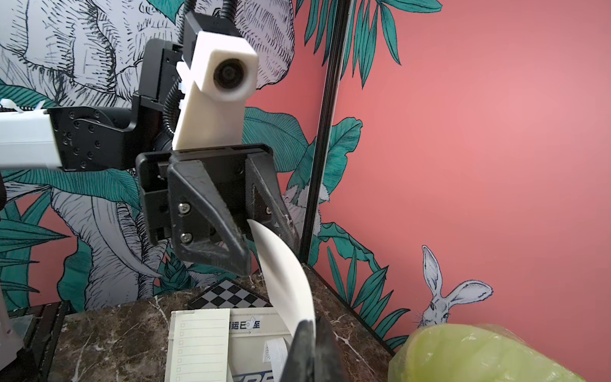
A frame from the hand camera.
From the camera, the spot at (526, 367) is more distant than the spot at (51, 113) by one hundred thirteen millimetres.
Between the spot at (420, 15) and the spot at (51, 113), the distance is seven hundred sixty-five millimetres.
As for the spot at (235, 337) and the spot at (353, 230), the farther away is the spot at (353, 230).
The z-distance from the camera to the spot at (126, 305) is six hundred ninety-eight millimetres.
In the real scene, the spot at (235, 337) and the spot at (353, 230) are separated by five hundred forty-eight millimetres, point to point.
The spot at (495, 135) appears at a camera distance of five hundred twenty-seven millimetres.
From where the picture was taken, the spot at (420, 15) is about six hundred fifty-four millimetres away.
